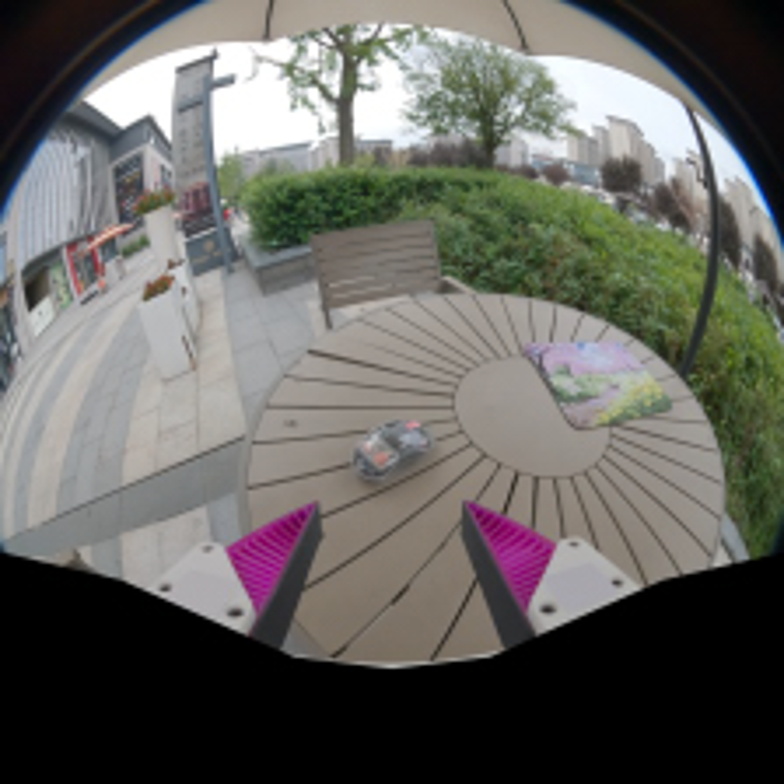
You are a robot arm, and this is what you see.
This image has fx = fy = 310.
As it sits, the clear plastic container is 2.9 cm tall.
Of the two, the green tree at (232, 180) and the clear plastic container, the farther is the green tree.
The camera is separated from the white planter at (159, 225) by 333.3 cm.
